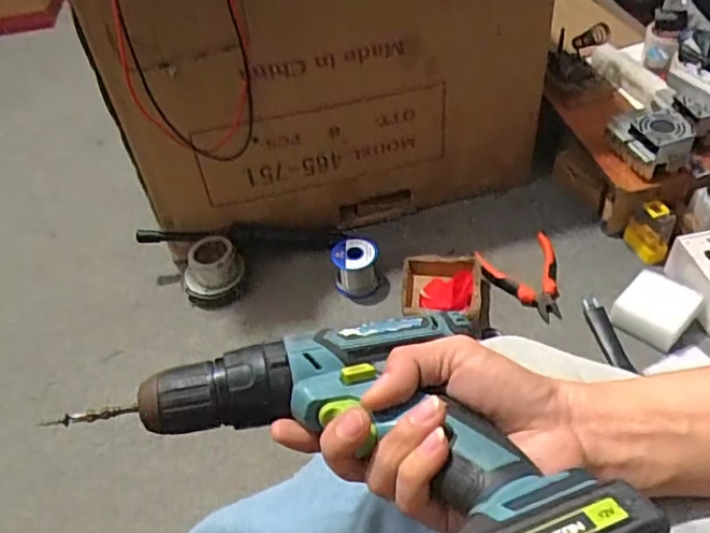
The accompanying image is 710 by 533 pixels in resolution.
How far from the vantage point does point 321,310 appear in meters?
0.942

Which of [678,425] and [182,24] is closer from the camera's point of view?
[678,425]

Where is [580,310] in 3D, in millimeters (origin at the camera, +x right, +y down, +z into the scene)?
(313, 60, 905)

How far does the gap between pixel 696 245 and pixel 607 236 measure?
136 millimetres

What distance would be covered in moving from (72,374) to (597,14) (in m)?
0.998

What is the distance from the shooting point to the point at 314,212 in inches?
40.11

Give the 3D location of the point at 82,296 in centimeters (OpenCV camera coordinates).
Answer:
(-41.7, 4.5, 99.6)

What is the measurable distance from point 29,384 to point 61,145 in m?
0.564

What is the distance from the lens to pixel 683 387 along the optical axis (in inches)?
13.53

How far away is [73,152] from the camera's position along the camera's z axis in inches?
49.97

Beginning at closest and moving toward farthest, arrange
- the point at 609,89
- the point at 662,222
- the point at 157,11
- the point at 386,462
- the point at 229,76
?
the point at 386,462
the point at 157,11
the point at 229,76
the point at 662,222
the point at 609,89

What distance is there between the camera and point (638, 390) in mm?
346

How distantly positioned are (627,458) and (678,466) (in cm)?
2.4

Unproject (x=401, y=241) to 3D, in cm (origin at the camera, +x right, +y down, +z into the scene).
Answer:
(7.7, -4.2, 108.9)

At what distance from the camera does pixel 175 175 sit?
92.5 cm

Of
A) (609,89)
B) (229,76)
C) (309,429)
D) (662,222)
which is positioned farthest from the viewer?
(609,89)

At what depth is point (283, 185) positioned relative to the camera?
964 millimetres

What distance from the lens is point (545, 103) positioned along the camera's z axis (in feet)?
3.386

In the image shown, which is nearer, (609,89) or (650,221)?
(650,221)

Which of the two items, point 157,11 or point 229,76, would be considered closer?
point 157,11

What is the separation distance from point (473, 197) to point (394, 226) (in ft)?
0.447

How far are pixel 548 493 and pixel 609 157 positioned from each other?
75.0 cm

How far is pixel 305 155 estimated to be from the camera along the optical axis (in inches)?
36.80
